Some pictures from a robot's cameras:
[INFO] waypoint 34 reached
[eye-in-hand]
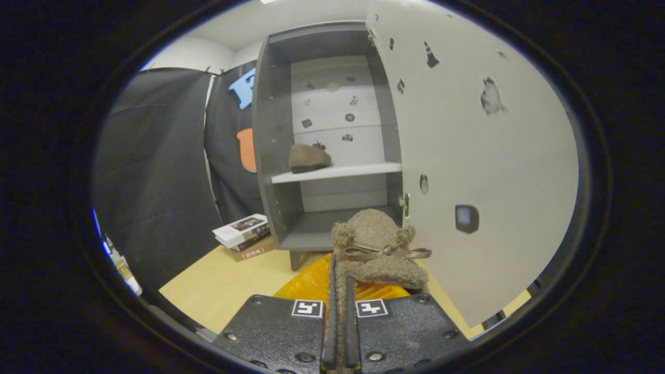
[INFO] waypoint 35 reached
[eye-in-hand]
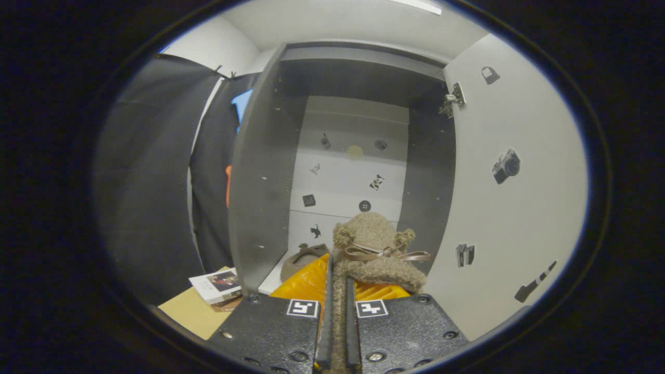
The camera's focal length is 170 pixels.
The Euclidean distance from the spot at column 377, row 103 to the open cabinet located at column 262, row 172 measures 455 mm.
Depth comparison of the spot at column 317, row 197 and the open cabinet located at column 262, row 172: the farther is the spot at column 317, row 197.
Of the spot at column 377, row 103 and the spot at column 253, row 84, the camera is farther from the spot at column 253, row 84.
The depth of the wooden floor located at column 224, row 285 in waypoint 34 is 348 mm.
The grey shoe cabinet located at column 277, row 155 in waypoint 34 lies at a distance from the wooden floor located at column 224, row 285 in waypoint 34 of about 519 mm.
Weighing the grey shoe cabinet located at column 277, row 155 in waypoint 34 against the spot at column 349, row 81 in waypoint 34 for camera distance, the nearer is the grey shoe cabinet located at column 277, row 155 in waypoint 34.
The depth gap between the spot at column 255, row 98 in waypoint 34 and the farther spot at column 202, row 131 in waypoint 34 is 405 mm.
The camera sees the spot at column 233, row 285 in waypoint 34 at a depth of 358 mm.
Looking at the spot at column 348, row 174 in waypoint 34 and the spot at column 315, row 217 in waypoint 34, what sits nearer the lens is the spot at column 348, row 174 in waypoint 34.
